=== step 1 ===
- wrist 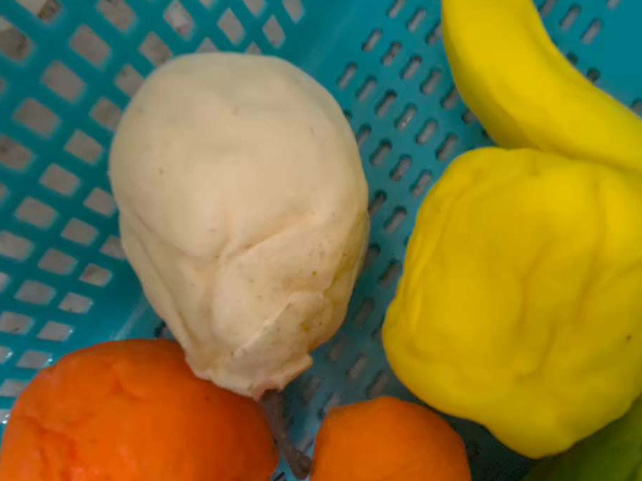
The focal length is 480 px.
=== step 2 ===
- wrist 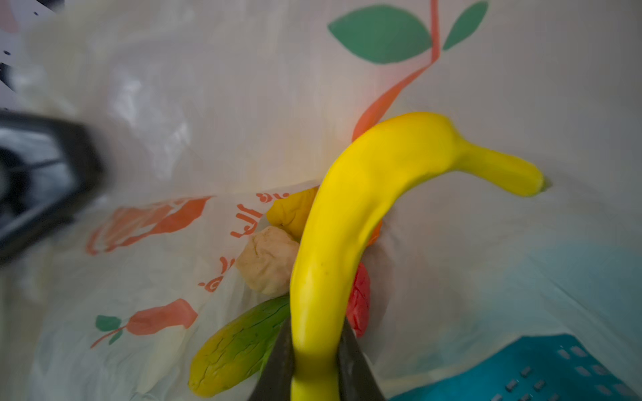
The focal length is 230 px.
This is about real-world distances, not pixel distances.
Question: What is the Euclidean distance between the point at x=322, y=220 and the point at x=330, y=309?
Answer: ~3.0 cm.

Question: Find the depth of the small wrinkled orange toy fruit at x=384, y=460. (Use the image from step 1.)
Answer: ~10.4 cm.

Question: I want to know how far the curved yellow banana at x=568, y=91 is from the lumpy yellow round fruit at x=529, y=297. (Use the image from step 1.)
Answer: ~6.4 cm.

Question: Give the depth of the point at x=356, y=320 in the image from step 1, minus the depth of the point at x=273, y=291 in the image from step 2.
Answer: -3.7 cm.

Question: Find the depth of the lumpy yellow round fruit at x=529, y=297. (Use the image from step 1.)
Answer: ~9.0 cm.

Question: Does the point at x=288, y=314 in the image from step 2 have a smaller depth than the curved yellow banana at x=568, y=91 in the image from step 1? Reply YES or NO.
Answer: NO.

